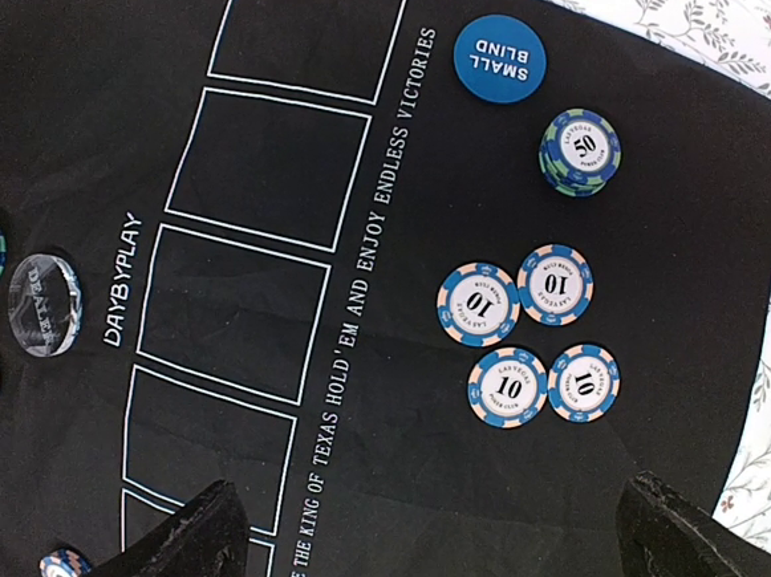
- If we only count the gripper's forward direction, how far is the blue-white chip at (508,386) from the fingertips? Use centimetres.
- 10.8 cm
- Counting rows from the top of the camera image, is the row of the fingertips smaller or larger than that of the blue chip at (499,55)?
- larger
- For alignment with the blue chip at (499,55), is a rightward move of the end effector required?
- yes
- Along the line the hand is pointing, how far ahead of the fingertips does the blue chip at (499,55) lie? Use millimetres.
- 178 mm
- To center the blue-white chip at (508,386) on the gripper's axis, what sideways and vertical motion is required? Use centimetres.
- 3.9 cm to the right; 5.1 cm down
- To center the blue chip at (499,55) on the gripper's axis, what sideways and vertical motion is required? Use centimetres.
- 3.7 cm to the right; 10.1 cm up
